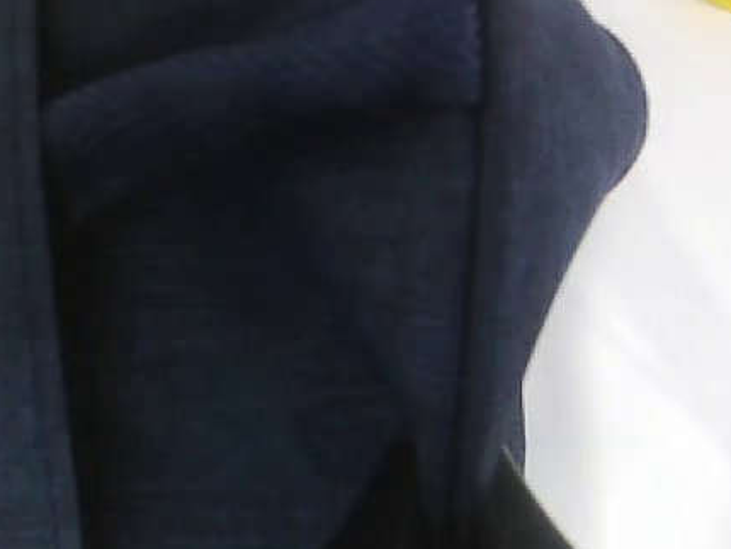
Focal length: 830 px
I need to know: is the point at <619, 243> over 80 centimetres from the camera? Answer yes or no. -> no
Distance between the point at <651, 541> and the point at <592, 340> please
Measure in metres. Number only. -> 0.117
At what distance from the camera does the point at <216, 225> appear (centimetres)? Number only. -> 12.6
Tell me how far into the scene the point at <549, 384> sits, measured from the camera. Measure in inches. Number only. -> 15.6
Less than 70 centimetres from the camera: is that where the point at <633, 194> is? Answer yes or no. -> yes
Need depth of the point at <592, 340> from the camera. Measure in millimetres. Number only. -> 407
